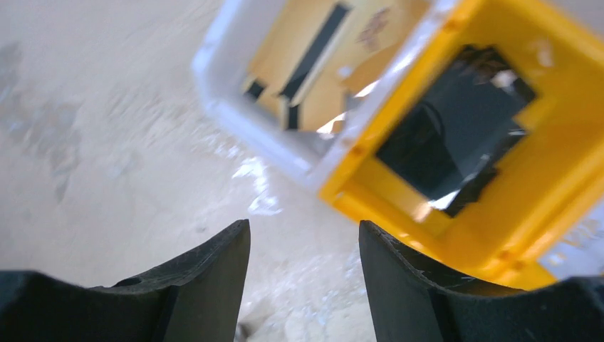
Weighing the spot at (x=382, y=284) against the spot at (x=70, y=190) for camera distance, the nearer is the spot at (x=382, y=284).
Of the spot at (x=575, y=210) and the spot at (x=297, y=216), the one in front from the camera's view is the spot at (x=575, y=210).
Of the spot at (x=488, y=45) and the spot at (x=221, y=182), the shallower in depth is the spot at (x=488, y=45).
Measured from the camera, the spot at (x=64, y=53) is 31.4 centimetres away.
